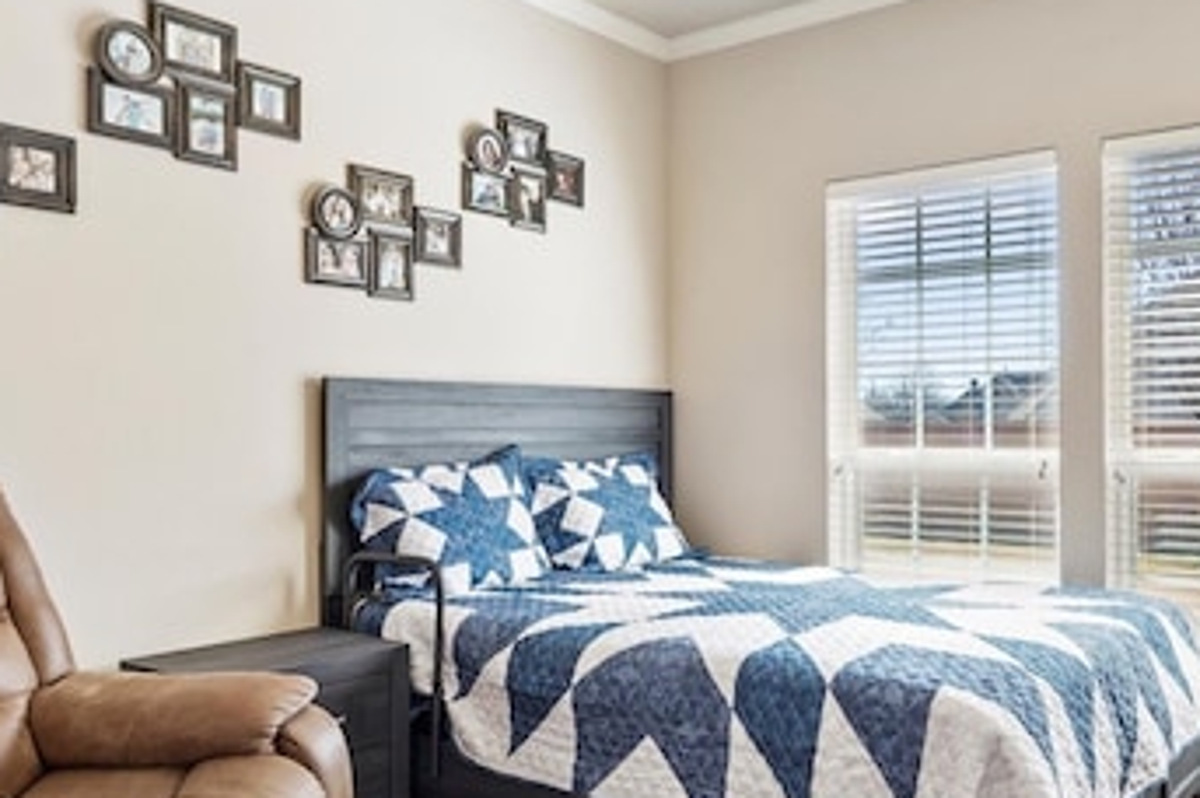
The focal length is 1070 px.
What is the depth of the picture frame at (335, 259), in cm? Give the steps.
Endpoints: (302, 259), (368, 259)
True span ≈ 20.0 cm
Span in pixels = 368 - 302 = 66 px
Depth = focal length * true span / span in pixels = 1070 * 20.0 / 66 = 324.2 cm
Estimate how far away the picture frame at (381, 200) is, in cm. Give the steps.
Endpoints: (381, 168), (381, 233)
True span ≈ 20.8 cm
Span in pixels = 233 - 168 = 65 px
Depth = focal length * true span / span in pixels = 1070 * 20.8 / 65 = 342.4 cm
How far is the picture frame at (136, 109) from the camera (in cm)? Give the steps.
Endpoints: (85, 99), (175, 119)
True span ≈ 23.9 cm
Span in pixels = sqrt((175 - 85)^2 + (119 - 99)^2) = 92 px
Depth = focal length * true span / span in pixels = 1070 * 23.9 / 92 = 278.0 cm
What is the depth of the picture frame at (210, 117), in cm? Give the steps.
Endpoints: (206, 80), (206, 166)
True span ≈ 23.7 cm
Span in pixels = 166 - 80 = 86 px
Depth = focal length * true span / span in pixels = 1070 * 23.7 / 86 = 294.9 cm
